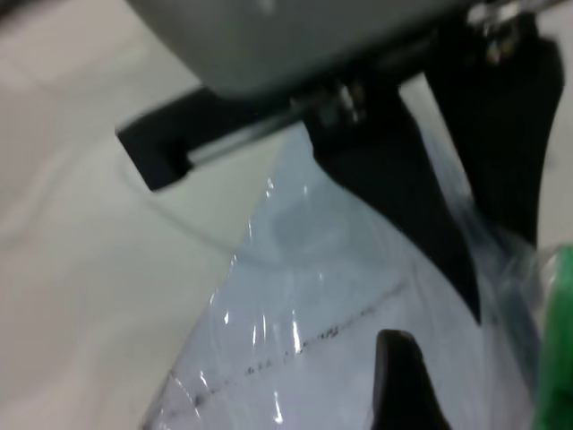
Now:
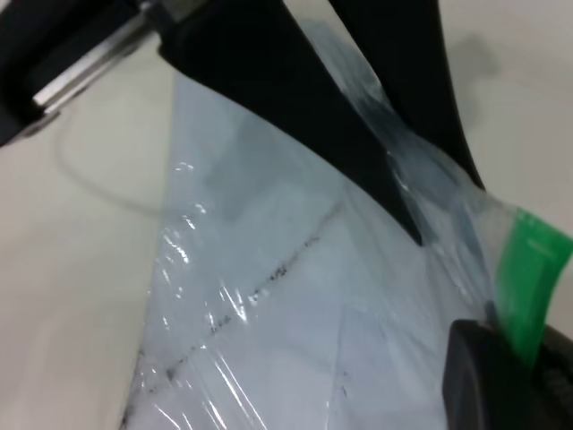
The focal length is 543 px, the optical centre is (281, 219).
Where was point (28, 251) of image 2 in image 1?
[88, 261]
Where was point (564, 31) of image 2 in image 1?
out of view
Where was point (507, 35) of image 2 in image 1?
[569, 122]
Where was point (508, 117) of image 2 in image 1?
[564, 198]
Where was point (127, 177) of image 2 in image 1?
[194, 205]
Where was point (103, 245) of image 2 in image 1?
[162, 266]
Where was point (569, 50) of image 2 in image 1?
out of view
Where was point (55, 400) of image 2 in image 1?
[96, 409]
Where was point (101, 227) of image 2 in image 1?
[163, 248]
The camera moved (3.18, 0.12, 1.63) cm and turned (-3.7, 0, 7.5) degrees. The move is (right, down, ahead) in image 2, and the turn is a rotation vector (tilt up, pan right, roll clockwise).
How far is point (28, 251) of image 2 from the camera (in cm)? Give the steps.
In image 1: (88, 261)
Lens distortion: small
With the camera's turn undone = (88, 261) rotated by (3.7, 0, -7.5) degrees = (94, 251)
Disparity in x = 94 - 28 = 66 px
Pixels from centre = 94 - 281 = -187 px
Depth = (focal length × move right - pixels from centre × move ahead) / disparity = (543 × 3.18 - (-187) × 1.63) / 66 = (1726.74 - (-304.81)) / 66 = 2031.55 / 66 = 30.8 cm
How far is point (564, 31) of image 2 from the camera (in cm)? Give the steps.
In image 1: out of view, so can't triangulate
Estimated depth ≈ 26.2 cm
